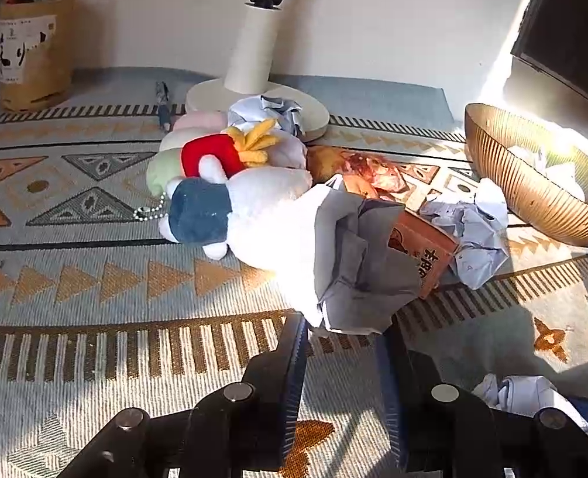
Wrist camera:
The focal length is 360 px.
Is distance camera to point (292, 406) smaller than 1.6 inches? No
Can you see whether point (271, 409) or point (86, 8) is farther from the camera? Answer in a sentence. Checking point (271, 409) against point (86, 8), the farther from the camera turns out to be point (86, 8).
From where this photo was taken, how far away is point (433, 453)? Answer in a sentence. The distance from the camera to point (433, 453) comes out to 2.5 inches.
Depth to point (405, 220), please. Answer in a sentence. Seen from the camera, point (405, 220) lies at a depth of 8.0 inches.
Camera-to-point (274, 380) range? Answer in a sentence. In camera coordinates, point (274, 380) has a depth of 3.3 inches.
